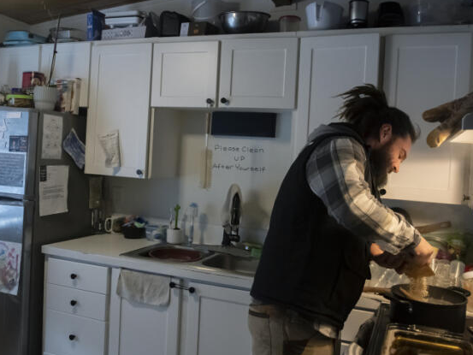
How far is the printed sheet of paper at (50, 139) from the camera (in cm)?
268.8
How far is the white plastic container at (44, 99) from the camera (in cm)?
276.2
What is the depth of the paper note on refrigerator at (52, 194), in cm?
270.7
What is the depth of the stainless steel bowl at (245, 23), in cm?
256.8
